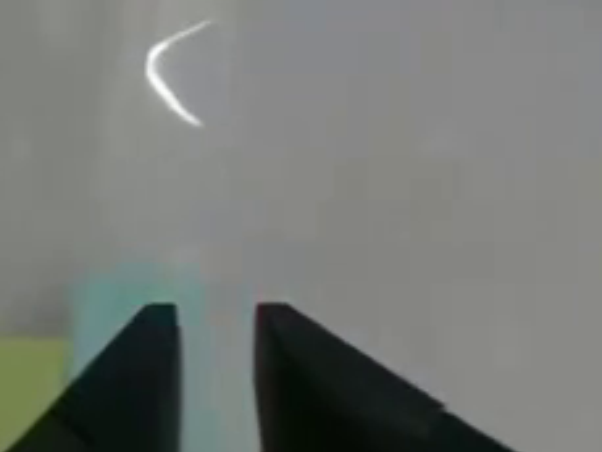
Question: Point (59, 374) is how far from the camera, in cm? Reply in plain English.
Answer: Point (59, 374) sits 18.4 centimeters from the camera.

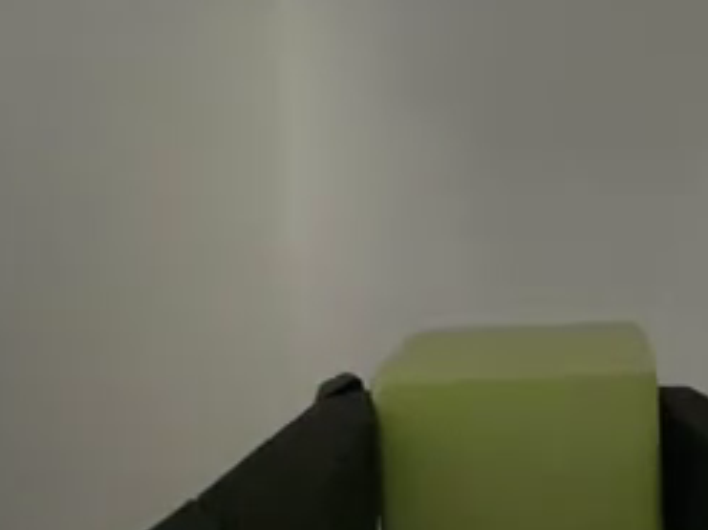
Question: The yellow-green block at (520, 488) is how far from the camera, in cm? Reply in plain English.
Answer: The yellow-green block at (520, 488) sits 9.4 centimeters from the camera.

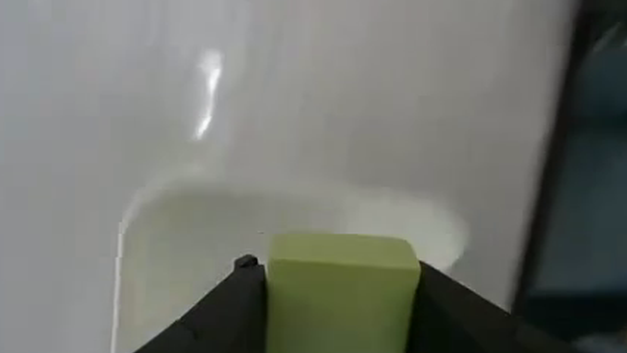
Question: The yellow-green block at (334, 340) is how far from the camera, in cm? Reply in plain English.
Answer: The yellow-green block at (334, 340) sits 9.1 centimeters from the camera.

